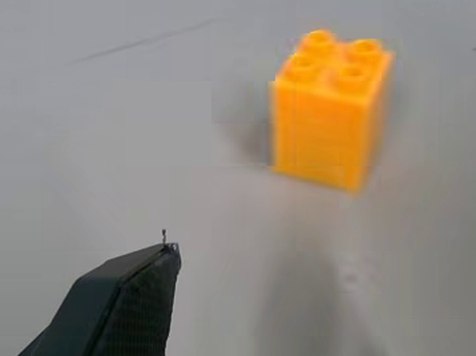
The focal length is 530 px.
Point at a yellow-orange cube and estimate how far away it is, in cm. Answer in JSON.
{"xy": [330, 110], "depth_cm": 16.5}
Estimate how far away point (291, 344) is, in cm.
15.1
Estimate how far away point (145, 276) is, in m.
0.08
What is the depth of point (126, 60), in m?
0.24
